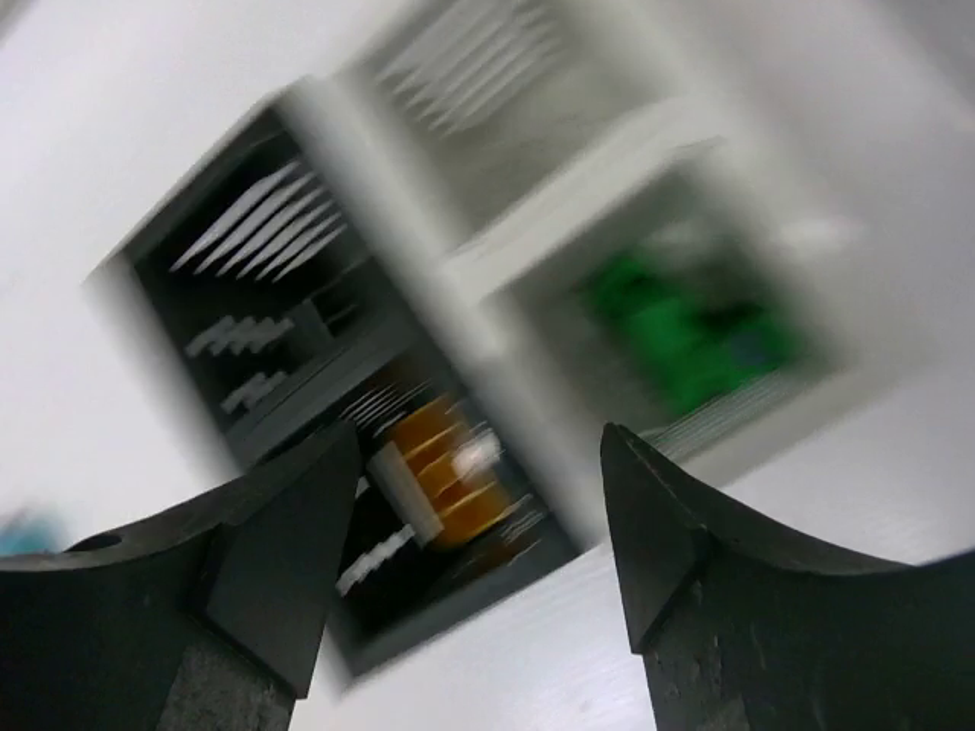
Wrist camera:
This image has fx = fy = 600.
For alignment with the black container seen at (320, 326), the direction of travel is left.
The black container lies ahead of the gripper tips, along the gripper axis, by 14 centimetres.
